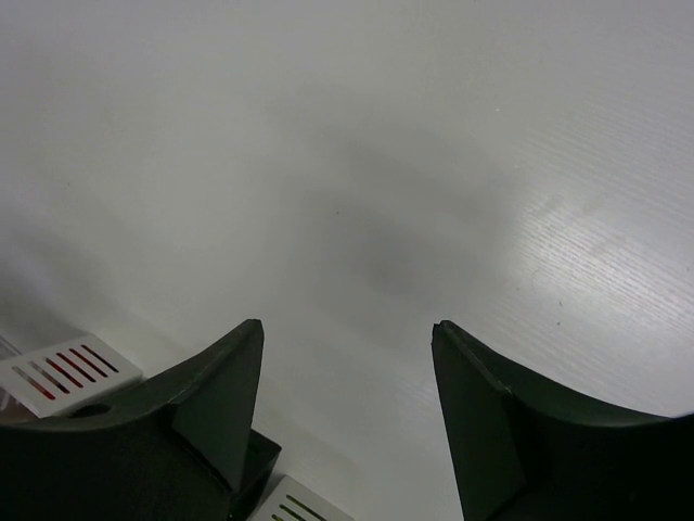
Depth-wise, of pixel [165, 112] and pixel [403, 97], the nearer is pixel [403, 97].
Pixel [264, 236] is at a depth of 0.37 m.
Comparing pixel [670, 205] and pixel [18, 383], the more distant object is pixel [18, 383].
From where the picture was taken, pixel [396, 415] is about 0.35 m away.
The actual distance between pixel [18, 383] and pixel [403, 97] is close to 0.38 m.
